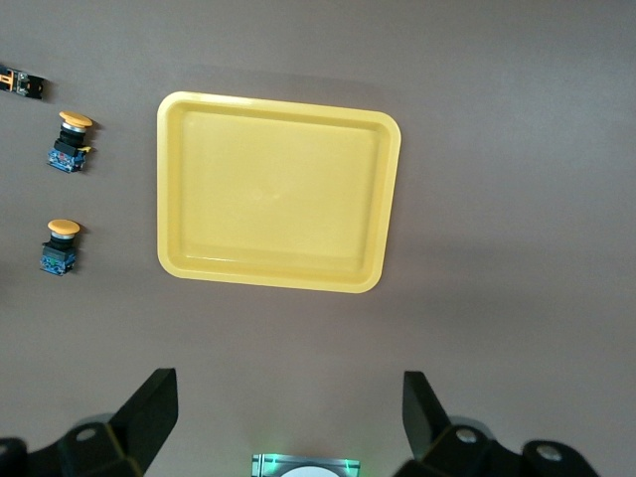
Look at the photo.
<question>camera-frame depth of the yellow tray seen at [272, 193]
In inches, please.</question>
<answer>22.6in.</answer>
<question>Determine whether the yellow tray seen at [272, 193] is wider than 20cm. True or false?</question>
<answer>True.</answer>
